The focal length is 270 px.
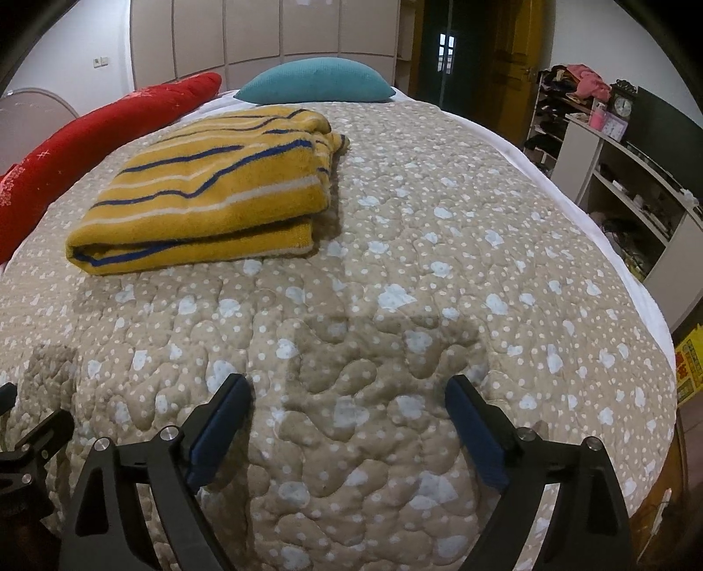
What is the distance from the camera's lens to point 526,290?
14.3 centimetres

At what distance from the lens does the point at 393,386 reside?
0.110m

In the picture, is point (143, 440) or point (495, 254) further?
point (495, 254)

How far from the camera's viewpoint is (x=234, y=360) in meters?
0.115

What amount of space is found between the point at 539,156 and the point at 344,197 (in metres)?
2.306

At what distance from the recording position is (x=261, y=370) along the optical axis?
0.114 m

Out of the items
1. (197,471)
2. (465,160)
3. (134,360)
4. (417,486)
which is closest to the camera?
(197,471)

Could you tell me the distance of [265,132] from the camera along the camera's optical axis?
14.7 centimetres

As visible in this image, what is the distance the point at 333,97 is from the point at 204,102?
0.661 meters

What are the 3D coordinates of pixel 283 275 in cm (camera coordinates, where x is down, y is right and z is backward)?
(-1.5, -3.6, -14.9)

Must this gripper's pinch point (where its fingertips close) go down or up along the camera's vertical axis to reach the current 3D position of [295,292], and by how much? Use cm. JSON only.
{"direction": "up", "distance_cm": 4.2}

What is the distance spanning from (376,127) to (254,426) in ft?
1.417

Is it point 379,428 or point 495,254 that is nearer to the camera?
point 379,428

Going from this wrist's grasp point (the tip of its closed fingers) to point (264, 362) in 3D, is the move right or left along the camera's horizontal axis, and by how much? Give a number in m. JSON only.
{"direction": "left", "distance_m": 0.039}

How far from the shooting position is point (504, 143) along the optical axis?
0.349 m

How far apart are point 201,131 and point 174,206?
10.1 cm

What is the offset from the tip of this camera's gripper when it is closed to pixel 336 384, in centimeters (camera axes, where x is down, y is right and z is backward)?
(-0.2, -0.6, 1.8)

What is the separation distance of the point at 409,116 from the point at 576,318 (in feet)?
1.657

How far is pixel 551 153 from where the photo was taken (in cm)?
137.4

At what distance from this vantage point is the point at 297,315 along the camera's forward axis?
13.3cm

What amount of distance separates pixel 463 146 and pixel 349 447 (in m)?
0.398

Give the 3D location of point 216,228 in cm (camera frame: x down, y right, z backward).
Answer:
(-4.1, -7.2, -13.3)

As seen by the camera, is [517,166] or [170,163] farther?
[517,166]

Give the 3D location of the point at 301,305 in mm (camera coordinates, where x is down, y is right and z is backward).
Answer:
(1, -24, -137)

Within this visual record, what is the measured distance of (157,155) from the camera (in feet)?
0.509

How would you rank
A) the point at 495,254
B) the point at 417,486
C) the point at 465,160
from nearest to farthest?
the point at 417,486 < the point at 495,254 < the point at 465,160

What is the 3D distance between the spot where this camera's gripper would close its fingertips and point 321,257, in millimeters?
72
